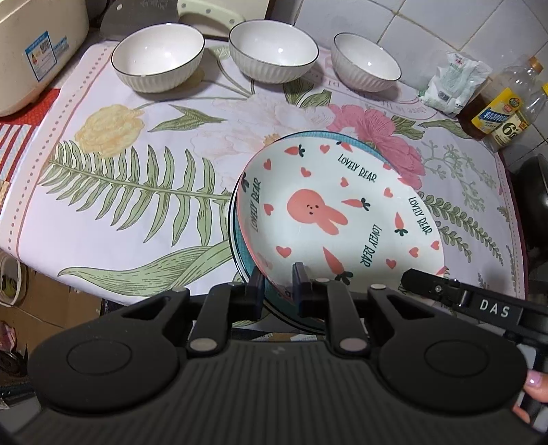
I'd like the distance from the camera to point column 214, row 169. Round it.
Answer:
It's roughly 0.26 m from the lens.
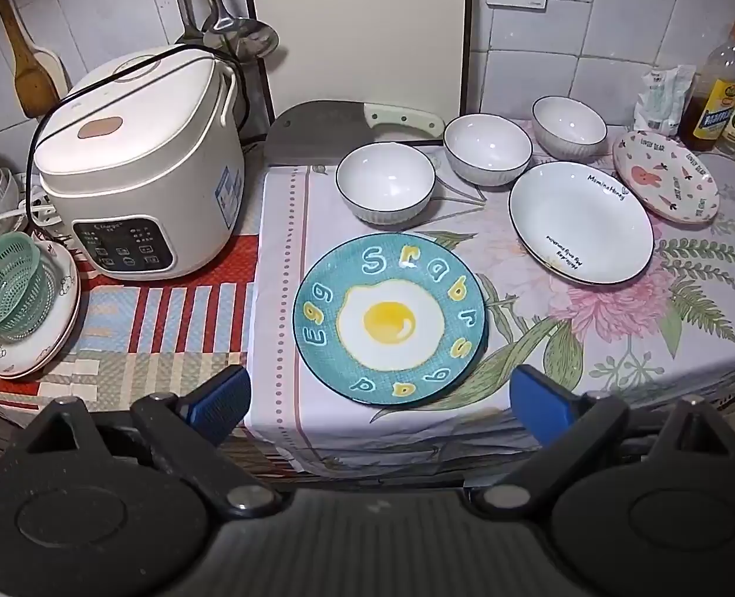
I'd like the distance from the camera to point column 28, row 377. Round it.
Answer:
It's roughly 0.44 m from the lens.
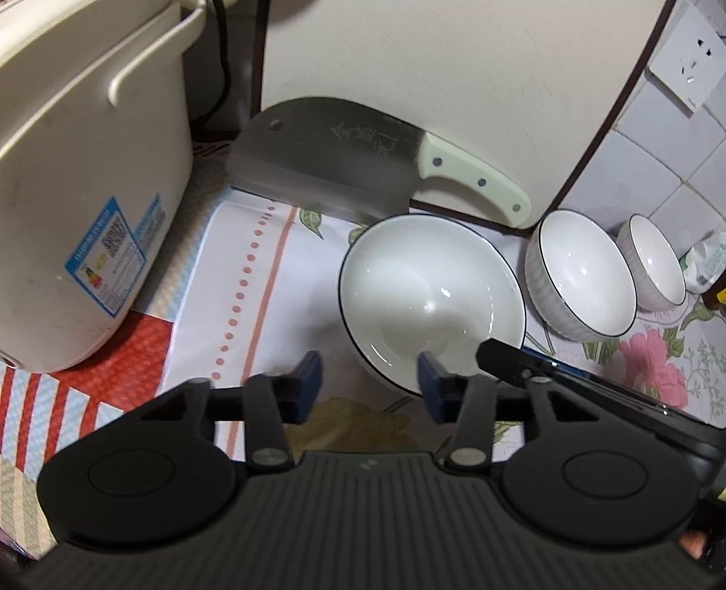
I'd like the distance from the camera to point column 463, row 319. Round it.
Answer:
It's roughly 0.22 m from the lens.
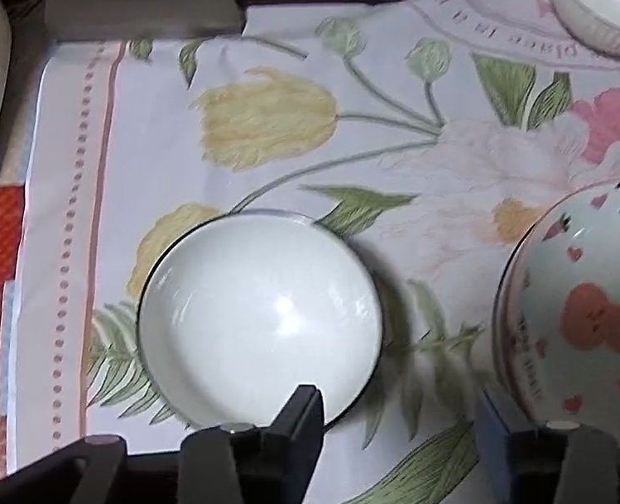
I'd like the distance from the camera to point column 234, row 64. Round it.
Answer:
It's roughly 0.44 m from the lens.
